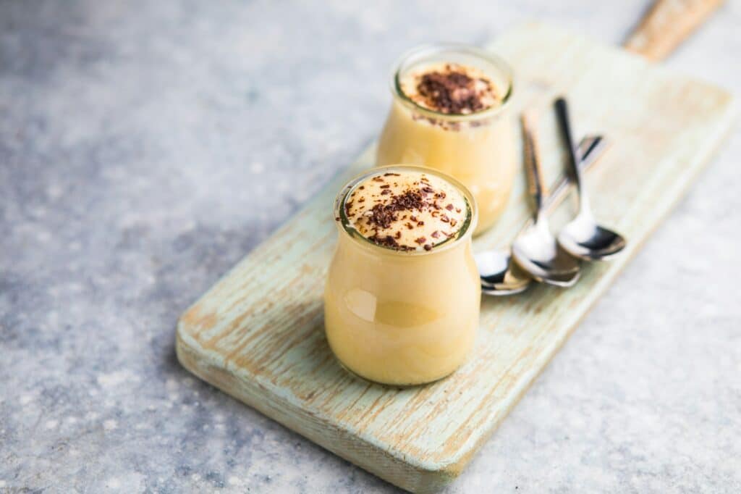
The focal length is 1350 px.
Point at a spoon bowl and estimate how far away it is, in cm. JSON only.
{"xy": [590, 240], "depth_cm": 68.5}
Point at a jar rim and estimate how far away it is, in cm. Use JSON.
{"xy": [393, 251], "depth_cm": 57.0}
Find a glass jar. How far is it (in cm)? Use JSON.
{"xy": [401, 300], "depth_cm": 58.3}
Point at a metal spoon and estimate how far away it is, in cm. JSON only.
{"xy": [538, 235], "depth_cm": 68.6}
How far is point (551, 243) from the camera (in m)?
0.685
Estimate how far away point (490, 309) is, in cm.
65.2
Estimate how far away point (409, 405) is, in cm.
60.0
